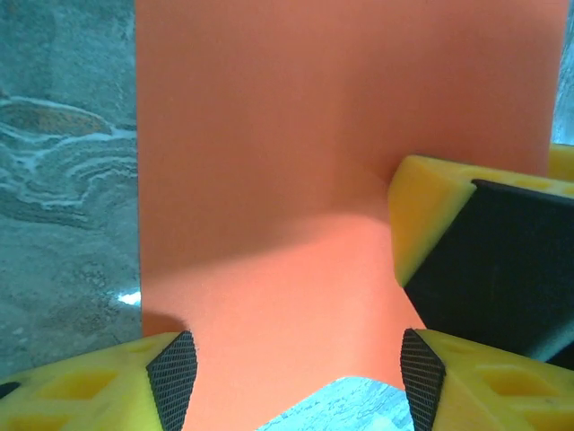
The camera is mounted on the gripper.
lens-to-point at x=391, y=20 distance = 10.5 cm
the point at x=558, y=104 z-depth = 25.2 cm
the point at x=340, y=196 depth estimate = 11.3 cm
sensor-to-point at x=467, y=36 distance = 13.1 cm
further back: the point at x=302, y=171 or the point at x=554, y=170 = the point at x=554, y=170
the point at x=467, y=36 to the point at x=302, y=171 straight line = 8.9 cm
camera-to-point at x=414, y=275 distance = 9.8 cm
